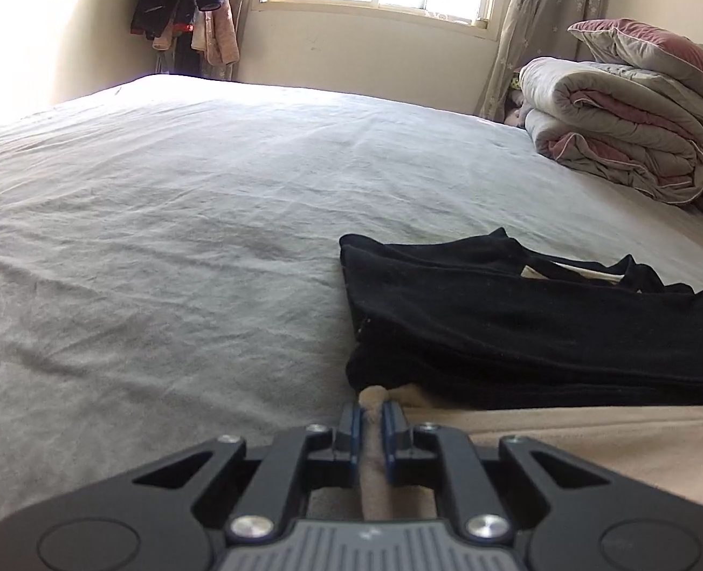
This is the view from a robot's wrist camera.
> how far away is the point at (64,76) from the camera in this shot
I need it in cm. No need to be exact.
Depth: 145 cm.
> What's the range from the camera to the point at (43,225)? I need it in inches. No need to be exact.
Somewhere near 11 in.
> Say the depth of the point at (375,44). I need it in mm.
2106 mm.
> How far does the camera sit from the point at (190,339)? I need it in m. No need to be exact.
Depth: 0.19 m.
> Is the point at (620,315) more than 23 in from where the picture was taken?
No.
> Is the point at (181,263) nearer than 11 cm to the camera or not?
No.
